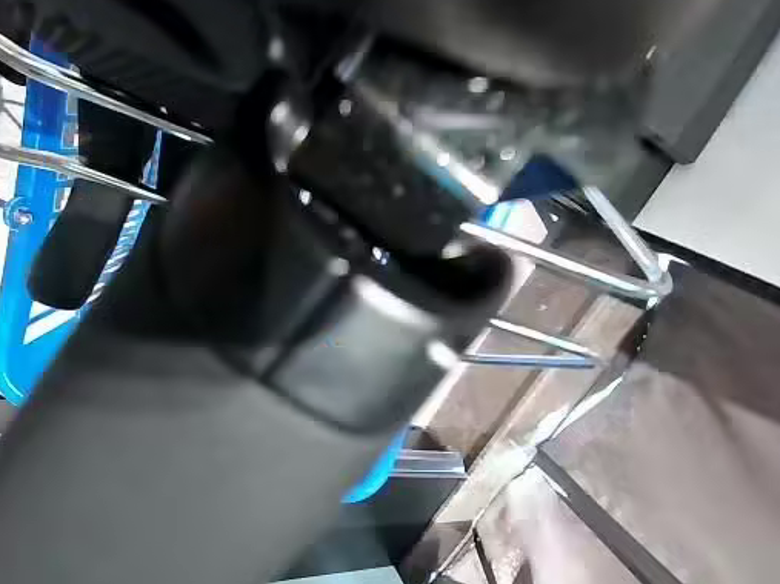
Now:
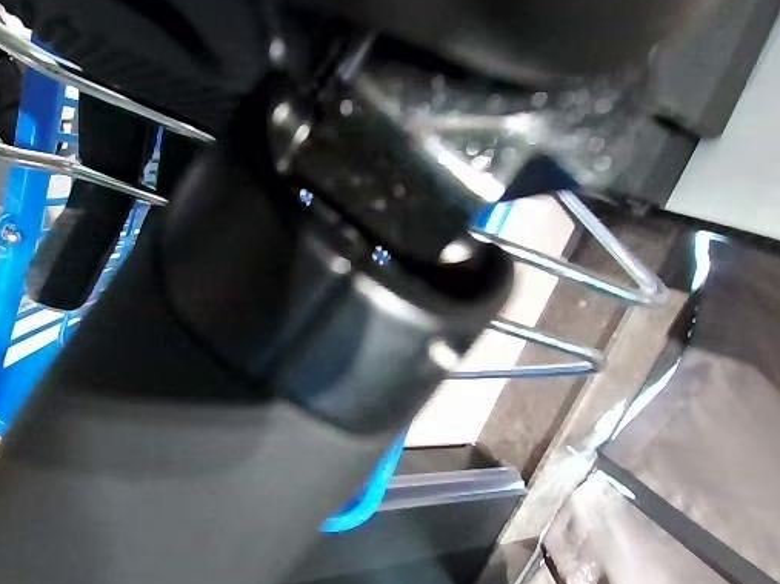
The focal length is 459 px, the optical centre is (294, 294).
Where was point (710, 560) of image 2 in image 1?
[625, 557]
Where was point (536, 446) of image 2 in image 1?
[481, 435]
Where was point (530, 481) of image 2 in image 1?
[470, 467]
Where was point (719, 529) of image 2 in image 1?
[637, 529]
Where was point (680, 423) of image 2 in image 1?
[617, 430]
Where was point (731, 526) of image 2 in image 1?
[649, 528]
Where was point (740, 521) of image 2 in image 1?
[658, 524]
